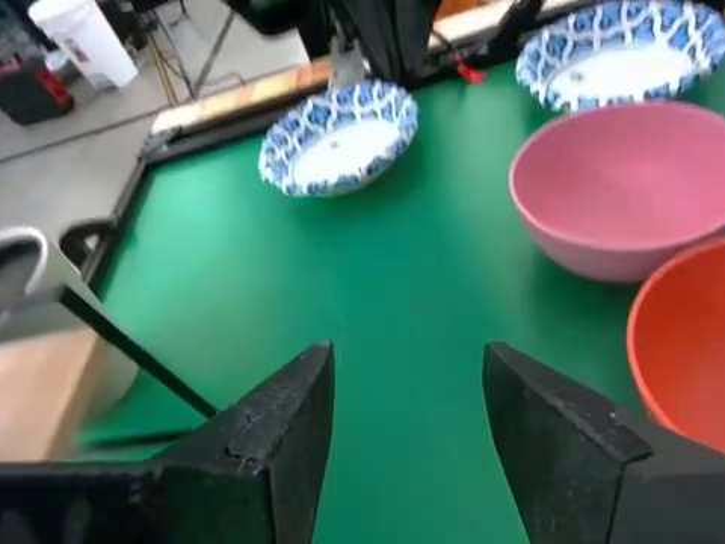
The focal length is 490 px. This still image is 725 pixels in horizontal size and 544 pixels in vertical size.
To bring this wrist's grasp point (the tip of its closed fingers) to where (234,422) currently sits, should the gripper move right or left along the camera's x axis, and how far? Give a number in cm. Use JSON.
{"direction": "left", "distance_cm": 2.9}

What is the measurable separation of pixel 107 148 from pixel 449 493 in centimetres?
323.3

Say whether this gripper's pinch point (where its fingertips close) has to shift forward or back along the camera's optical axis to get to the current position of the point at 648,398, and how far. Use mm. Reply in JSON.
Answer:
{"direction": "forward", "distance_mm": 119}

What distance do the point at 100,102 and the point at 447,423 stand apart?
398.1cm

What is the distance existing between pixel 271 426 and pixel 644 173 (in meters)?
0.40

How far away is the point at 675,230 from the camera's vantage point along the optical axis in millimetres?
350

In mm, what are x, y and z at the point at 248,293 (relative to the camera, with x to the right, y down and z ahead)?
(-110, 21, 472)

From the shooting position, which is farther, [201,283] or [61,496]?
[201,283]

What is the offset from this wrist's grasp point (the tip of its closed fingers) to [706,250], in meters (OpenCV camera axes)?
(0.178, -0.032, 0.157)

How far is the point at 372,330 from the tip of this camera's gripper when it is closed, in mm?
290

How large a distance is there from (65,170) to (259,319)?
3107 mm

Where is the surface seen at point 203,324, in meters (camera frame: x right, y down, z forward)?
(-0.151, 0.050, 0.465)

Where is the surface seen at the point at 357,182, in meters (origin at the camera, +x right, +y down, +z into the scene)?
(-0.005, -0.088, 0.480)

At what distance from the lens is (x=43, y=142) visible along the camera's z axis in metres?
3.37

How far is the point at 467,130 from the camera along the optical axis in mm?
530

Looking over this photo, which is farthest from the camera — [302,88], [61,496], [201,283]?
[302,88]

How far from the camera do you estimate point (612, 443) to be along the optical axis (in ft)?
0.20

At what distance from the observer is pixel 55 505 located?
3.6 cm

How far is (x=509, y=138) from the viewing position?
0.50 meters

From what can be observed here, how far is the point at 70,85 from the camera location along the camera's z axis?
12.462 ft

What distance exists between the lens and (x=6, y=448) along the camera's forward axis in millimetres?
235

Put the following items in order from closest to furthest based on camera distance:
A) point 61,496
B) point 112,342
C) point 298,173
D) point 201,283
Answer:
point 61,496, point 112,342, point 201,283, point 298,173

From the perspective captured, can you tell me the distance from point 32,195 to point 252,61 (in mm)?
1557

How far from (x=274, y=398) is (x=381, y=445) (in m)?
0.28

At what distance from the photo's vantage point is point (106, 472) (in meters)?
0.04

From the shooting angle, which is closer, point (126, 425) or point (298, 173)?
point (126, 425)

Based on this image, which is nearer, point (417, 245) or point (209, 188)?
point (417, 245)
